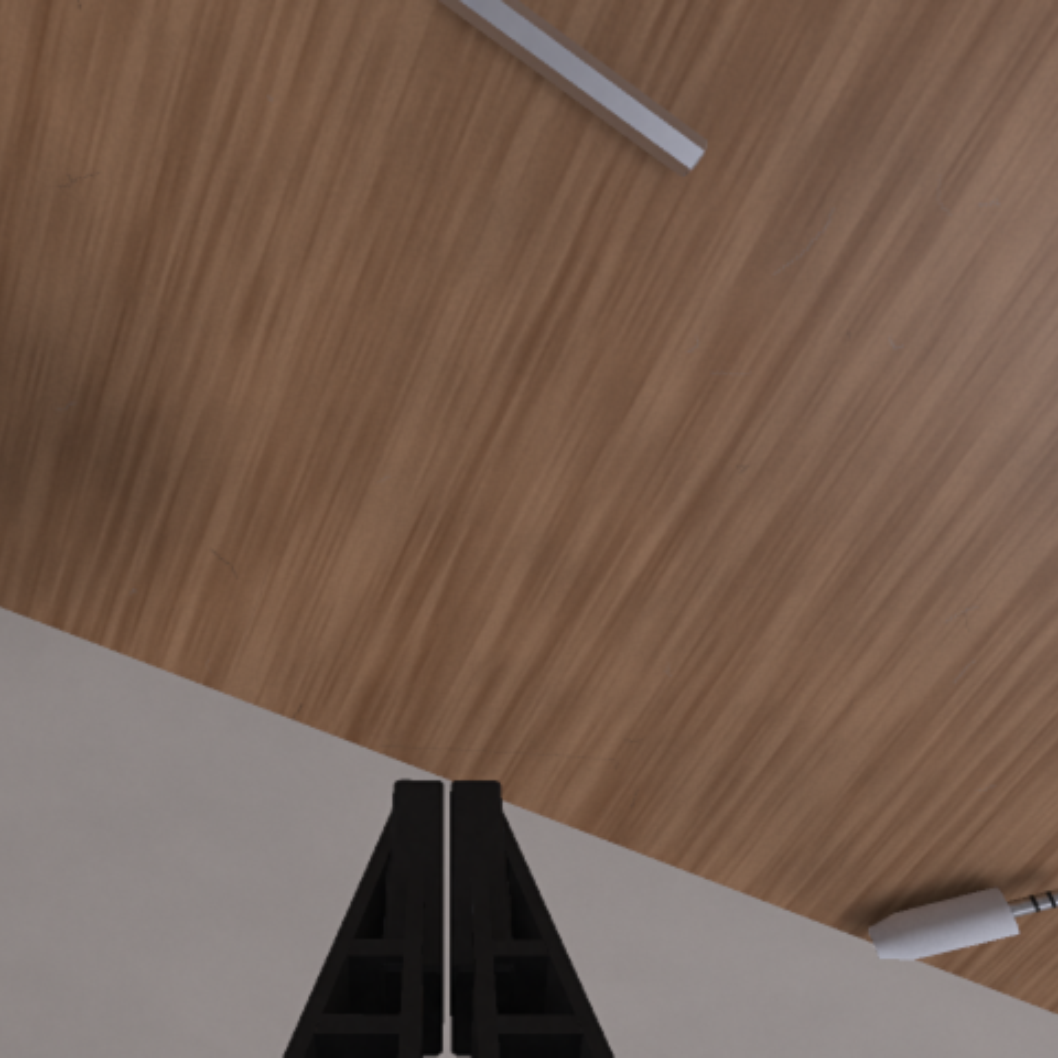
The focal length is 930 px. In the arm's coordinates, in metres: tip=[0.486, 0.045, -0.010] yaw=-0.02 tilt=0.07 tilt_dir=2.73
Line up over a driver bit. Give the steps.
Driver bit: pixel (585, 80)
Spot straight below the gripper: (470, 565)
Offset right in the picture ≈ 0.016 m
Offset up in the picture ≈ 0.088 m
Picture right, in the arm's axes = (cos(yaw), sin(yaw)) = (cos(-0.02), sin(-0.02)) = (1.000, -0.020)
Picture up, in the arm's axes = (-sin(yaw), cos(yaw)) = (0.020, 1.000)
Move = offset right × picture right + offset up × picture up = 0.016 × (1.000, -0.020) + 0.088 × (0.020, 1.000) = (0.018, 0.088) m
Goal = tip + move = (0.486, 0.045) + (0.018, 0.088) = (0.504, 0.133) m
Distance to move = √(0.018² + 0.088²) = 0.090 m
Lined up before the move (within 0.02 m)? 0.090 ≥ 0.02, so no
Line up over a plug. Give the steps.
Plug: pixel (957, 922)
Spot straight below the gripper: (470, 565)
Offset right in the picture ≈ 0.113 m
Offset up in the picture ≈ -0.082 m
Picture right, in the arm's axes = (cos(yaw), sin(yaw)) = (cos(-0.02), sin(-0.02)) = (1.000, -0.020)
Picture up, in the arm's axes = (-sin(yaw), cos(yaw)) = (0.020, 1.000)
Move = offset right × picture right + offset up × picture up = 0.113 × (1.000, -0.020) + (-0.082) × (0.020, 1.000) = (0.111, -0.084) m
Goal = tip + move = (0.486, 0.045) + (0.111, -0.084) = (0.597, -0.039) m
Distance to move = √(0.111² + (-0.084)²) = 0.139 m
Lined up before the move (within 0.02 m)? 0.139 ≥ 0.02, so no
